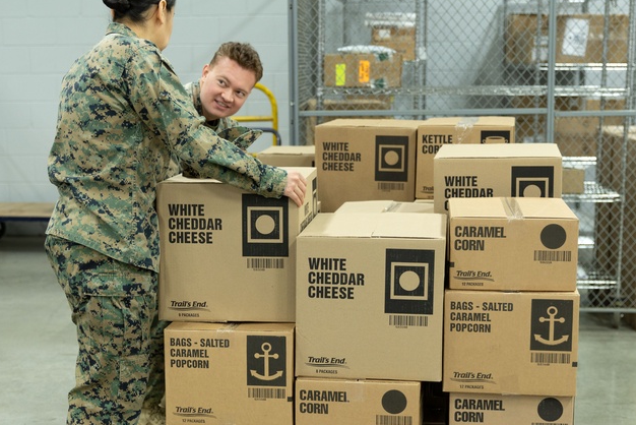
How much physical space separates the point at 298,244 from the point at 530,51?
387 cm

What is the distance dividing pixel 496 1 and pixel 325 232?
4.97m

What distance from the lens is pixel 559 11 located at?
643cm

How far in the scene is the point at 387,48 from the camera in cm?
548

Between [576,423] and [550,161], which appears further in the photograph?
[576,423]

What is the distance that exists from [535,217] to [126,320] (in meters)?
1.10

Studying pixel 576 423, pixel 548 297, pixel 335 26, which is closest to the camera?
pixel 548 297

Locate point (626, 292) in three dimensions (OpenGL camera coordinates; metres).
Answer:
(1.69, -0.44, -5.48)

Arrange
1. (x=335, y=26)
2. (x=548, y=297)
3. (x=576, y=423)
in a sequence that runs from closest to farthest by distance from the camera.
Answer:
(x=548, y=297), (x=576, y=423), (x=335, y=26)

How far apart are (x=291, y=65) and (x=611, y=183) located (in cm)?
201

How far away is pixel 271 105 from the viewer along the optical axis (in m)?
7.04

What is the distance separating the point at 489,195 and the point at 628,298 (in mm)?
2806

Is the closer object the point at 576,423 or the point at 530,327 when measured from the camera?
the point at 530,327

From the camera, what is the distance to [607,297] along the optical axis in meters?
5.52

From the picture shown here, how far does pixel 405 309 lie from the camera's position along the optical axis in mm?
2554

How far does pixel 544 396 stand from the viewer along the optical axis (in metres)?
2.59

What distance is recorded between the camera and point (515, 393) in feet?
8.47

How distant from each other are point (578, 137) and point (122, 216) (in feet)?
12.4

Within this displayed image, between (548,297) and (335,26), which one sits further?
(335,26)

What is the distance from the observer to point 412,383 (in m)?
2.57

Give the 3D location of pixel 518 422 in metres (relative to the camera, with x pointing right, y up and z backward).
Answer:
(0.53, -0.56, -2.62)

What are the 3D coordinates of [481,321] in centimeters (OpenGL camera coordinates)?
(42, -28, -257)

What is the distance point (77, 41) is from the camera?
24.9 ft
